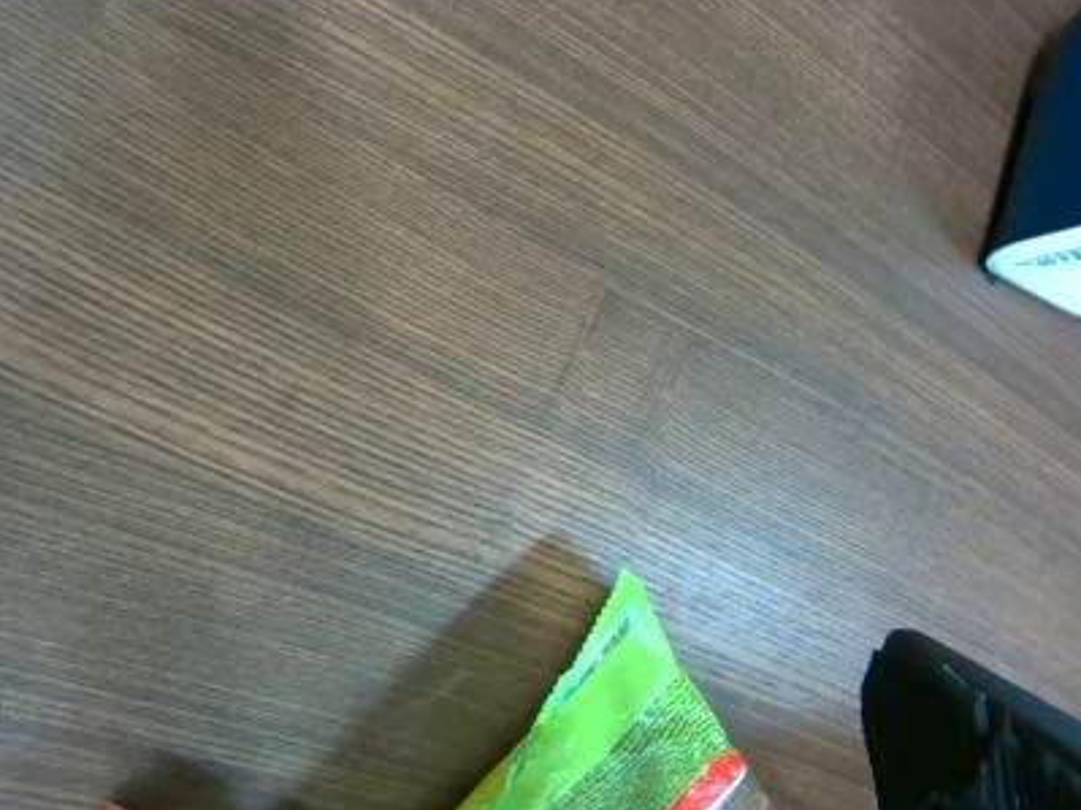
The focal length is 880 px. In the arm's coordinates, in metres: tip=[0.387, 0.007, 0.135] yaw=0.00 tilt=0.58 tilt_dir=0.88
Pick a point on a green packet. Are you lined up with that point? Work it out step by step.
Green packet: at (627, 778)
Going straight down, the gripper lands at: (212, 486)
Error right in the image ≈ 0.114 m
Error up in the image ≈ -0.087 m
Image right, in the arm's axes = (cos(yaw), sin(yaw)) = (cos(0.00), sin(0.00)) = (1.000, 0.000)
Image up, in the arm's axes = (-sin(yaw), cos(yaw)) = (0.000, 1.000)
Move = error right × image right + error up × image up = 0.114 × (1.000, 0.000) + (-0.087) × (0.000, 1.000) = (0.114, -0.087) m
New position = tip + move = (0.387, 0.007) + (0.114, -0.087) = (0.501, -0.080) m
Distance to move = √(0.114² + (-0.087)²) = 0.143 m
Lined up (within 0.02 m)? 0.143 ≥ 0.02, so no
